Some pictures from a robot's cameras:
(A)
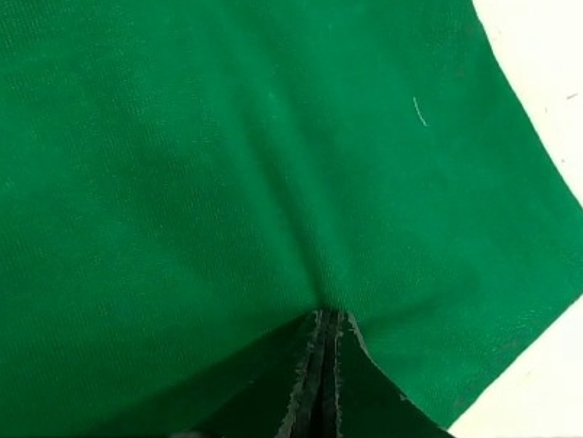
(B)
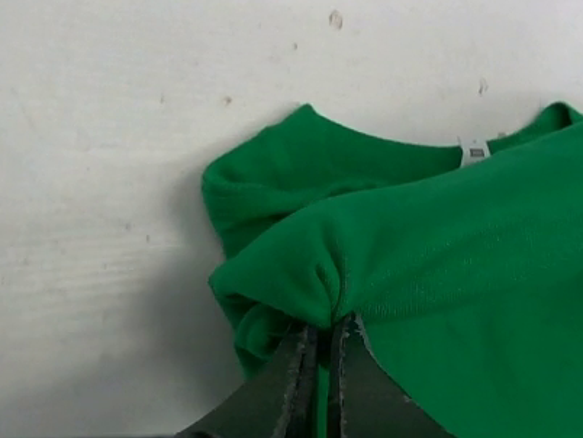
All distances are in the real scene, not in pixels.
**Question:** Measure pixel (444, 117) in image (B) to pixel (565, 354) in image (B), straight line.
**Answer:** The real-world distance between pixel (444, 117) in image (B) and pixel (565, 354) in image (B) is approximately 12.8 cm.

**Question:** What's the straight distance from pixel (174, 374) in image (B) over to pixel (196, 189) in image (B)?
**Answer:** Straight-line distance, pixel (174, 374) in image (B) to pixel (196, 189) in image (B): 6.4 cm.

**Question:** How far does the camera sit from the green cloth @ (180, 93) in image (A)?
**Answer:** The distance from the camera to the green cloth @ (180, 93) in image (A) is 13.5 cm.

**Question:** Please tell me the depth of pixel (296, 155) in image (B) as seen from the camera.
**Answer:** Looking through the camera, pixel (296, 155) in image (B) is about 21.8 cm away.

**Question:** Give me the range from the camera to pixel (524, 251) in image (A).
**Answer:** The estimated depth of pixel (524, 251) in image (A) from the camera is 20.0 cm.

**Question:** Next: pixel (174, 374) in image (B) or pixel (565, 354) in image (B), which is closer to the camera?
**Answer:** In the depth comparison of pixel (174, 374) in image (B) and pixel (565, 354) in image (B), the closer one is pixel (174, 374) in image (B).

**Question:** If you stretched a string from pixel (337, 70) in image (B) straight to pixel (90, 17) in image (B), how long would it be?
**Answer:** The vector from pixel (337, 70) in image (B) to pixel (90, 17) in image (B) has a length of 9.7 cm.

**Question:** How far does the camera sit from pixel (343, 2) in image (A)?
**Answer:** The z-distance from the camera to pixel (343, 2) in image (A) is 16.8 cm.

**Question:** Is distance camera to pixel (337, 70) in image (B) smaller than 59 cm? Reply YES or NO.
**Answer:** YES

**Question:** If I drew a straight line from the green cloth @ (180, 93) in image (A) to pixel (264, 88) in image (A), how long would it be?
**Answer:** As the crow flies, the green cloth @ (180, 93) in image (A) to pixel (264, 88) in image (A) is 2.4 cm.

